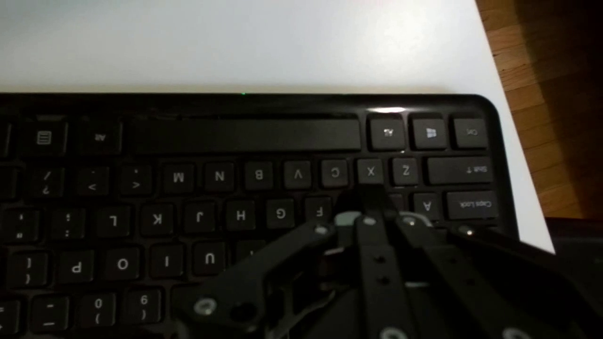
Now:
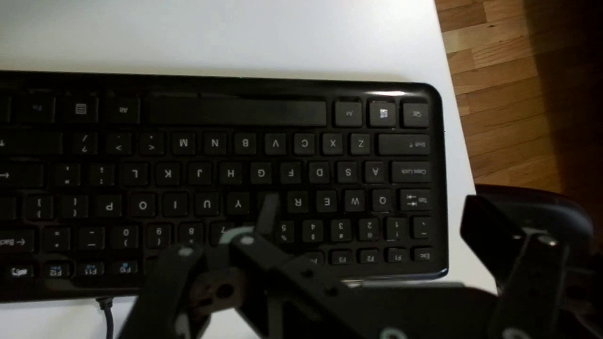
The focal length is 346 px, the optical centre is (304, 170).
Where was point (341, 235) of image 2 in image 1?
hidden
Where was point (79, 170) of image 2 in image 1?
[37, 219]
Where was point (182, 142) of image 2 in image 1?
[176, 177]
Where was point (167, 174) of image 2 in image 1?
[157, 220]
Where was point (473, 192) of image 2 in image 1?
[545, 231]
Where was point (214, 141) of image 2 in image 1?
[218, 174]
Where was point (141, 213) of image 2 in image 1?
[120, 276]
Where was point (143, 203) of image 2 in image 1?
[123, 261]
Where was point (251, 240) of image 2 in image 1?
on the gripper
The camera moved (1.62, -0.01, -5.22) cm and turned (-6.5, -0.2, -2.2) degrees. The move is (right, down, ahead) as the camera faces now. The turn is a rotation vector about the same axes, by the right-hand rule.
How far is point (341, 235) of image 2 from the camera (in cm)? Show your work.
Match in image 1: hidden, so can't triangulate
Depth by eye ≈ 22.9 cm
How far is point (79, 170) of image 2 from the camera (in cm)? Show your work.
Match in image 1: (37, 219)
Lens distortion: small
Corrected for the turn = (37, 219) rotated by (6.5, 0.2, 2.2) degrees = (40, 169)
Parallax in x = 40 − 79 = -39 px
Pixels from centre = 40 − 304 = -264 px
Depth = (focal length × move right − pixels from centre × move ahead) ÷ parallax = (346 × 1.62 − (-264) × (-5.22)) ÷ (-39) = (560.52 − 1378.08) ÷ (-39) = -817.56 ÷ (-39) = 21.0 cm
